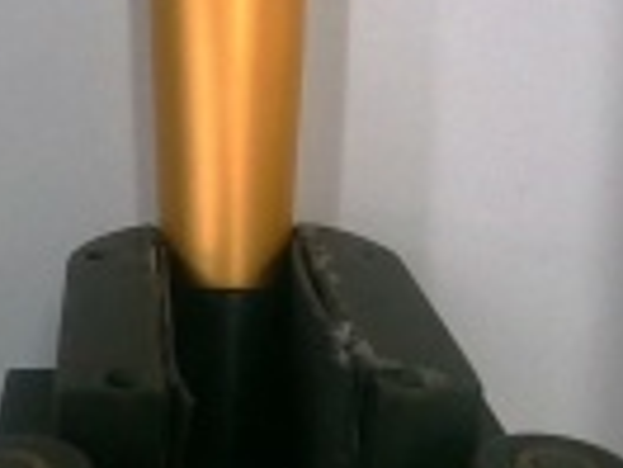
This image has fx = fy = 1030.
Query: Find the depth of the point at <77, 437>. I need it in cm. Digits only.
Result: 7.2
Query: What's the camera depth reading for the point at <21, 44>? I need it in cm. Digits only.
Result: 10.2
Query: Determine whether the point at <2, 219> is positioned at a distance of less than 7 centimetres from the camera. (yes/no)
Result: no
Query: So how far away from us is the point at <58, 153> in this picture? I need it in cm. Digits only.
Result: 10.3
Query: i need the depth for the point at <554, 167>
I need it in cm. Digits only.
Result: 10.9
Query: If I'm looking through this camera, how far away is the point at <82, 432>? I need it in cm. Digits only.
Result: 7.2
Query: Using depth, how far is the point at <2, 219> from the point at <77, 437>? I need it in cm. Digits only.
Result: 3.7
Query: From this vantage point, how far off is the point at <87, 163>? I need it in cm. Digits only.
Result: 10.3
